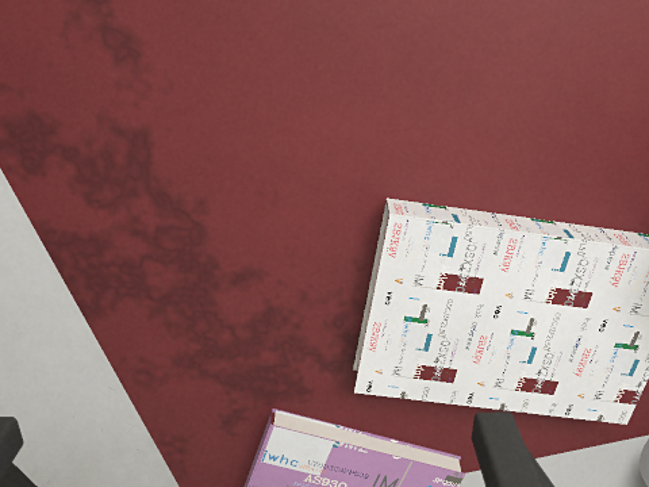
### If I drew a straight line from the book at pixel column 518, row 311 to pixel column 379, row 391, how long would it be?
They're about 0.097 meters apart.

### what is distance of the book at pixel column 518, row 311 to the camera
Looks like 0.338 meters.

### how far behind pixel column 221, row 275, depth-wise, is pixel column 81, row 480?
My estimate is 0.078 meters.

### Pixel column 423, row 417: more than 0.7 meters from the lens or not? (Y/N)
N

### Give me the depth of pixel column 373, row 19.
Close to 0.293 meters.

### I want to know how far pixel column 379, row 391 is from the camera.
I'd say 0.364 meters.

### camera to pixel column 640, row 484 distance pls
Pixel column 640, row 484 sits about 0.429 meters away.

### Distance of pixel column 394, row 356 from the lens?
0.353 meters or so.

